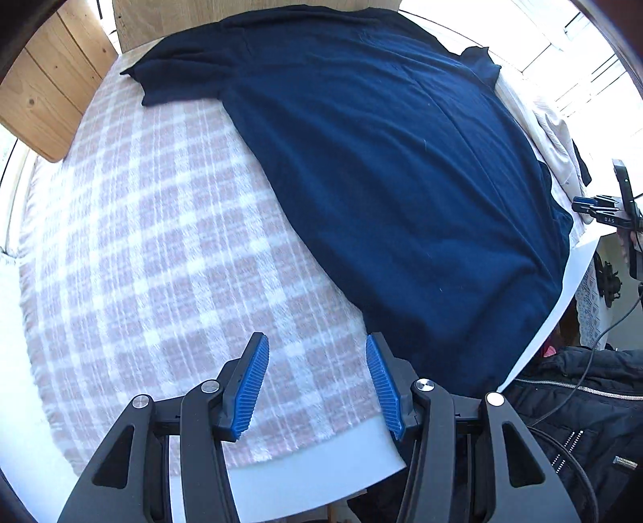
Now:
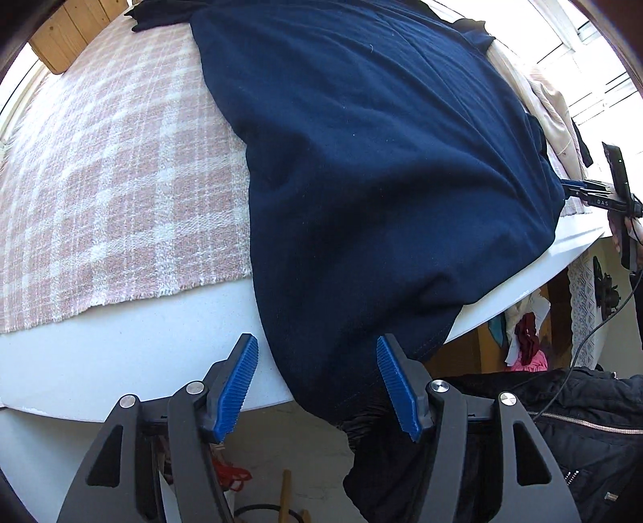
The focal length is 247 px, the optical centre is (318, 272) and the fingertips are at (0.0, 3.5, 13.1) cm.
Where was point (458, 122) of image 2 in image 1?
[495, 218]
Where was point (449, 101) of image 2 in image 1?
[487, 191]
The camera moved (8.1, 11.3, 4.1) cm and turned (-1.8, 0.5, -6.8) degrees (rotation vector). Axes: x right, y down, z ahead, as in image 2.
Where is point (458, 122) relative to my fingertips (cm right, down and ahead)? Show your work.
Match in image 1: (495, 218)
Lens distortion: too large to triangulate
Estimated depth ≈ 17.5 cm
Right of the camera ≈ 13.4 cm
Down from the camera ≈ -14.3 cm
Offset = (right, down, depth) - fingertips = (13.4, -14.3, 17.5) - (0.0, 3.5, 13.1) = (13.4, -17.8, 4.4) cm
Between the fingers? no
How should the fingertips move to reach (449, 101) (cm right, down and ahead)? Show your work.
Match in image 1: (487, 191)
Lens distortion: too large to triangulate
Estimated depth ≈ 18.4 cm
Right of the camera ≈ 13.7 cm
Down from the camera ≈ -17.8 cm
Offset = (right, down, depth) - fingertips = (13.7, -17.8, 18.4) - (0.0, 3.5, 13.1) = (13.7, -21.3, 5.3) cm
Between the fingers? no
